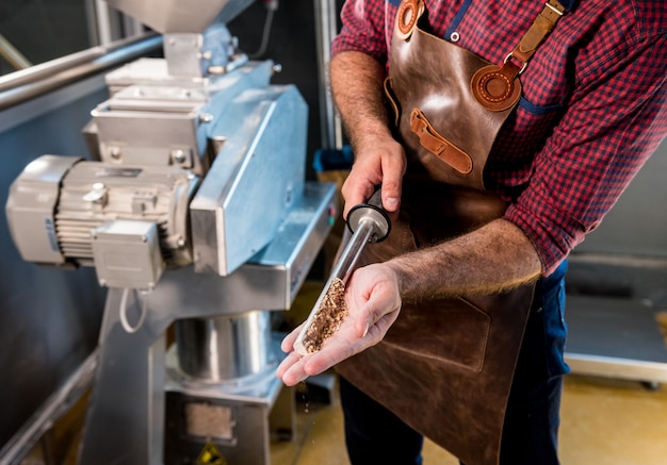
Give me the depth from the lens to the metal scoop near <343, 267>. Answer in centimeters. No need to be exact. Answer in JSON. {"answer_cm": 138}
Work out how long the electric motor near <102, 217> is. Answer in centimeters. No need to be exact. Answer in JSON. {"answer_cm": 32}
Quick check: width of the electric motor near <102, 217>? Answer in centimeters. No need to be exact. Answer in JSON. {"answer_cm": 21}
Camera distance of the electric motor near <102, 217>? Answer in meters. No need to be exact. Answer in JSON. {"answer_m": 1.91}
